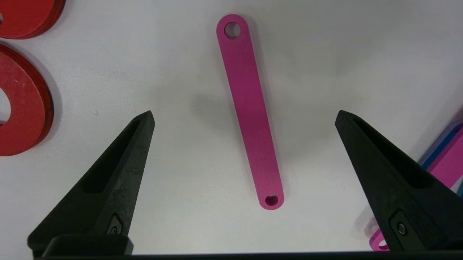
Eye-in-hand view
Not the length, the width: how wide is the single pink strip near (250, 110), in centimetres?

About 1.8 centimetres.

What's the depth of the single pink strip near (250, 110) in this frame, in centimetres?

I'd estimate 14.2 centimetres.

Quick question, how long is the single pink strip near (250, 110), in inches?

That's around 5.0 inches.

